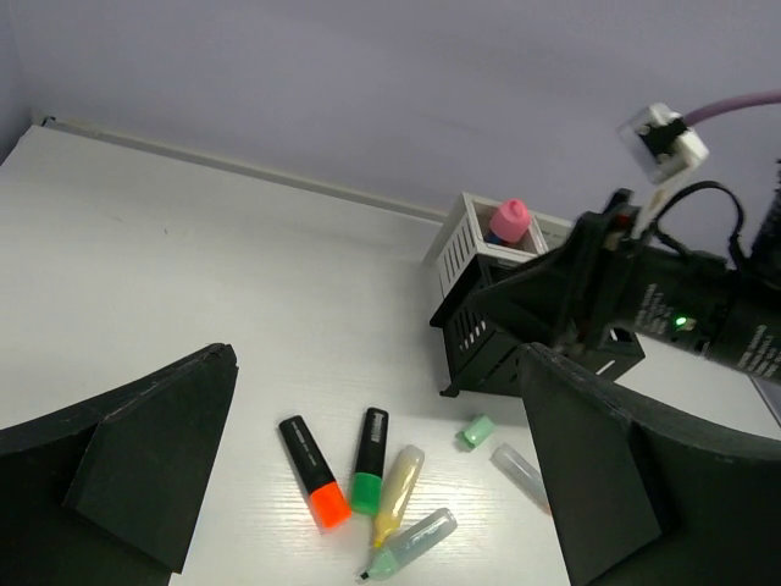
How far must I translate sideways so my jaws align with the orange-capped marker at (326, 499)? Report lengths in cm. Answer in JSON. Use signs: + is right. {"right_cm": -5.2}
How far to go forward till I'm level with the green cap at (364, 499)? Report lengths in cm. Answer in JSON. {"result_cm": 4.7}
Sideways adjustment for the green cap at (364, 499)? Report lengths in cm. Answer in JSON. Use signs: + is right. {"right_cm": -2.0}
